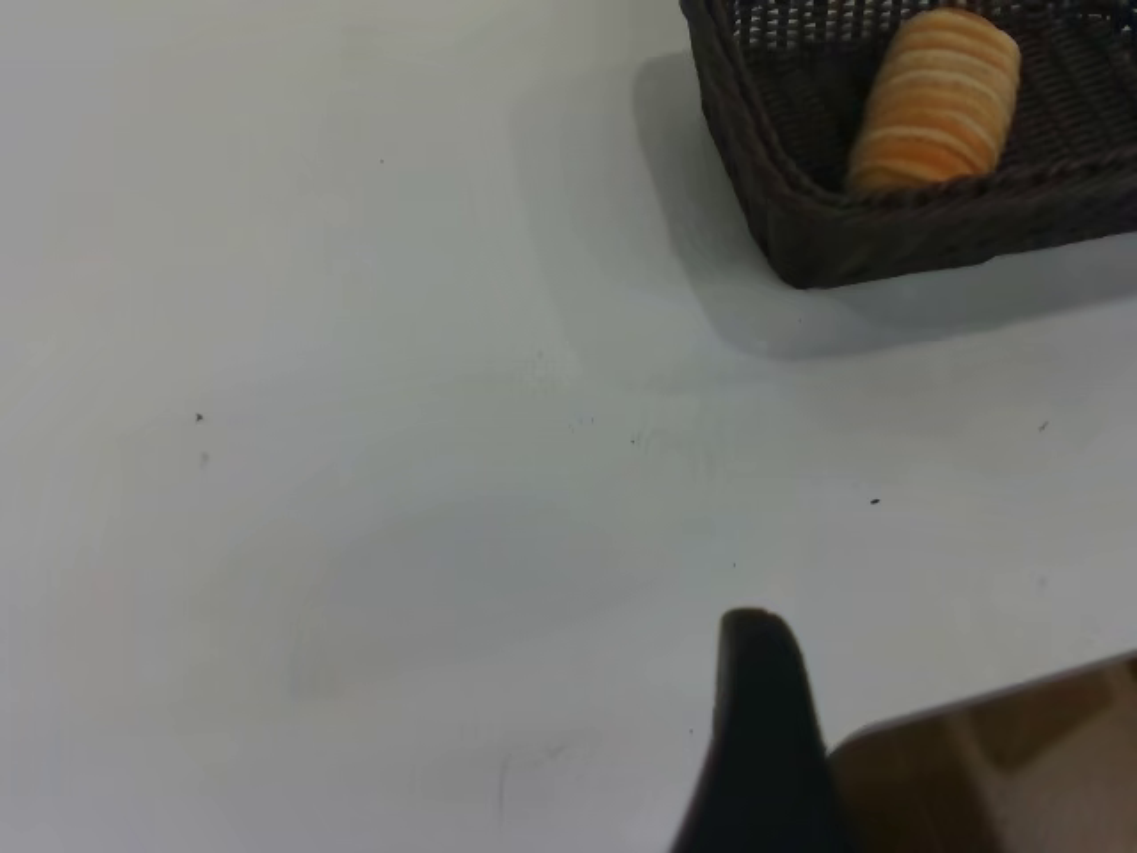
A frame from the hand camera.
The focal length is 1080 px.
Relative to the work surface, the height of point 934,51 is 6.1 centimeters.
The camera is 43.0 centimeters above the work surface.
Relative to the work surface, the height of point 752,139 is 9.4 centimeters.
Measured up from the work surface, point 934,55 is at 6.2 centimeters.
